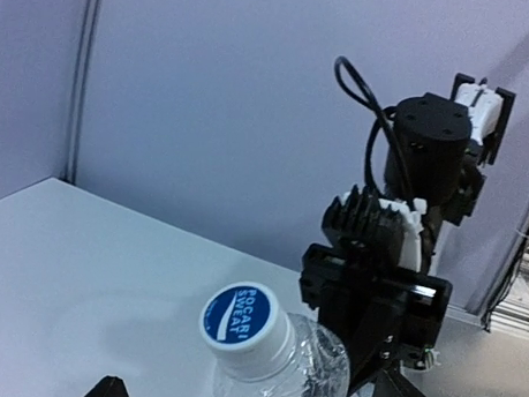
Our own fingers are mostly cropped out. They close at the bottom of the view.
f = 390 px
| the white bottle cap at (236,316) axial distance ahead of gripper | 0.04 m |
